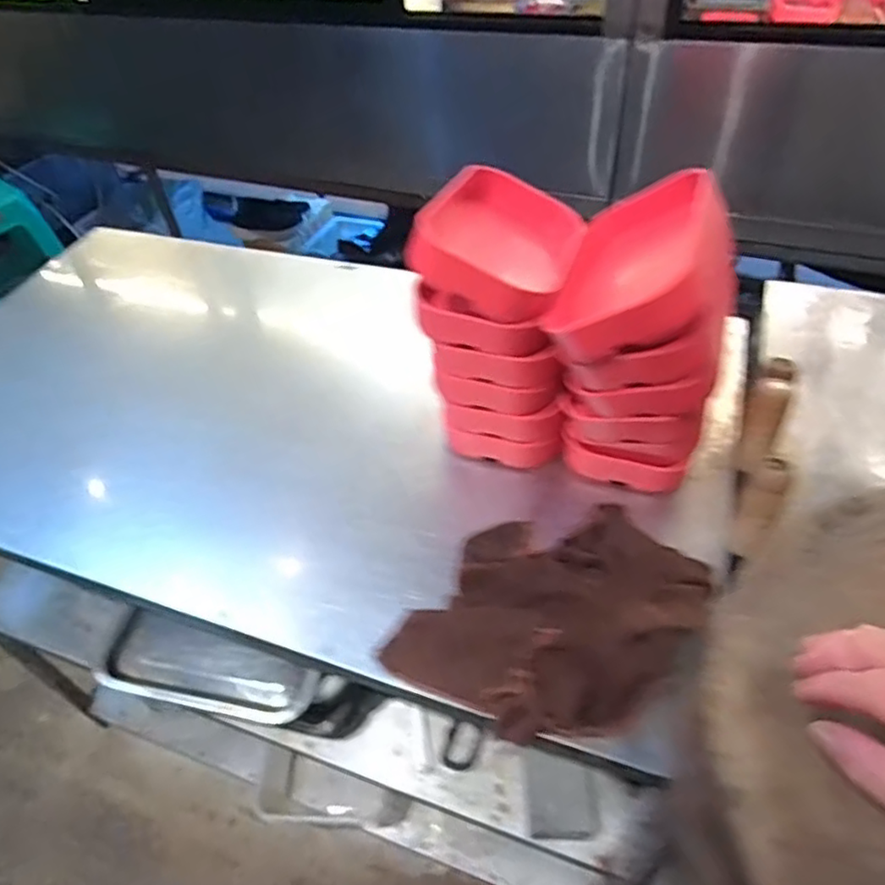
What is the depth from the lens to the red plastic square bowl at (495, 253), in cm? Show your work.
Edges: (422, 207), (562, 286)
Physical size across the line of sight ≈ 14.3 cm
Size in pixels = √((562 - 422)² + (286 - 207)²) = 161 px
Focal length ≈ 650 px
Distance = focal length × physical size / size in pixels = 650 × 14.3 / 161 = 57.7 cm
